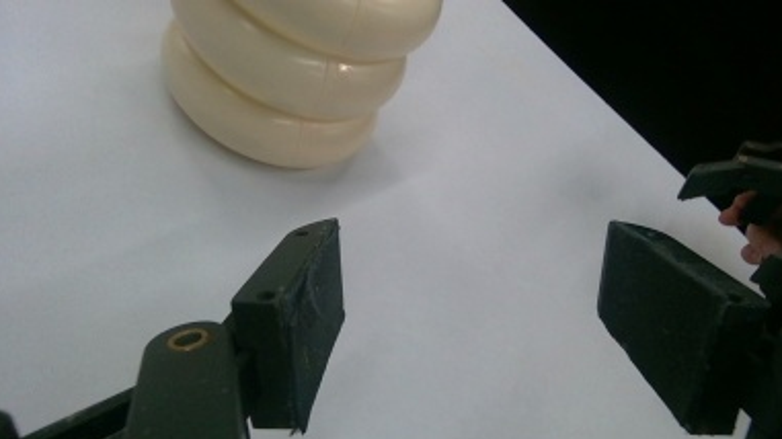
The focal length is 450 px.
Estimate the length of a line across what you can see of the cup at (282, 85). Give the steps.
Real span ~ 10.3 cm
Opposite edges: (167, 85), (399, 85)
Span in the image = 399 - 167 = 232 px
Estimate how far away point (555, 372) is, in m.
0.235
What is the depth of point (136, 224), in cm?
16.6
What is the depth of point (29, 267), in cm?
14.2
